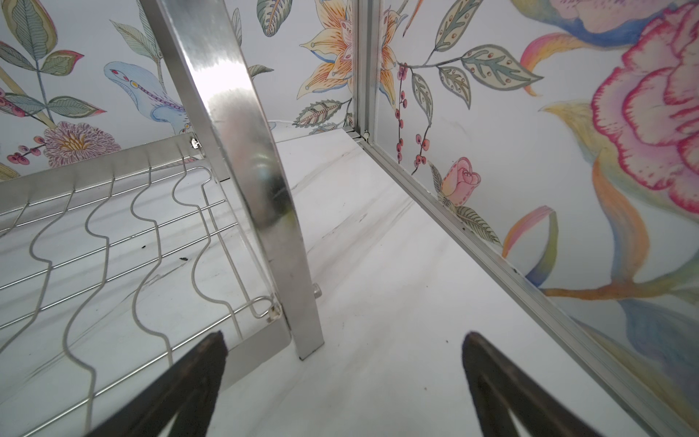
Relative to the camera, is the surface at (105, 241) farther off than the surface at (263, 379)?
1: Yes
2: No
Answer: 1
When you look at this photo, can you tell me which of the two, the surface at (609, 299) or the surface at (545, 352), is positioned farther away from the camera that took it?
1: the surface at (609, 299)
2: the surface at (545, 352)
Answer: 1
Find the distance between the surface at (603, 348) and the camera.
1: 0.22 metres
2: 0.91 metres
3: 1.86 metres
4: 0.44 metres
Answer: 1
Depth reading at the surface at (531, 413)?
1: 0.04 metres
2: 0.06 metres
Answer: 2
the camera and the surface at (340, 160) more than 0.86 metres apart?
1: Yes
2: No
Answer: 2
